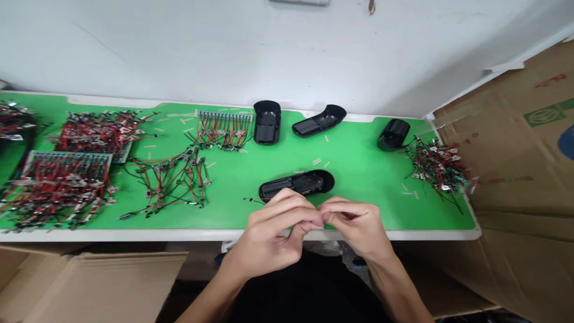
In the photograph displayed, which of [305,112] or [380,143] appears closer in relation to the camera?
[380,143]

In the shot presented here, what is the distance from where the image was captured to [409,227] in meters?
0.257

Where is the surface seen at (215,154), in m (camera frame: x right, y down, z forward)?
(-0.151, -0.020, 0.348)

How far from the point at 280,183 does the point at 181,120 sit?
0.313 m

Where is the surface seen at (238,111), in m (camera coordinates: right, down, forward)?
(-0.117, -0.166, 0.394)

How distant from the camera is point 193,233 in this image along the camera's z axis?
285 millimetres

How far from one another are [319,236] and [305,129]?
290 mm

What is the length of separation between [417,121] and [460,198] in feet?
0.897

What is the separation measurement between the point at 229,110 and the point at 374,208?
1.365 feet

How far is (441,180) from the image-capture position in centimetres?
28.4

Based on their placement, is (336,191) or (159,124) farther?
(159,124)

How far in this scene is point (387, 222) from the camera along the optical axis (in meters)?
0.263

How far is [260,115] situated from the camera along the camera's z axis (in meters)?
0.361

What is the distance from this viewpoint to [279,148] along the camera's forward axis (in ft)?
1.128

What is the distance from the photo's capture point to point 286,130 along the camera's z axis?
0.367 m

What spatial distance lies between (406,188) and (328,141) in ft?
0.736

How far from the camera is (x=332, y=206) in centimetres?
19.0

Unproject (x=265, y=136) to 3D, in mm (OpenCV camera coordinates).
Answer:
(-45, -70, 329)

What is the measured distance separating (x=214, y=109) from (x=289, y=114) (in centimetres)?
18.2

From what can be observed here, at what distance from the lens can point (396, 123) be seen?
338 millimetres

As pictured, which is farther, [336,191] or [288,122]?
[288,122]
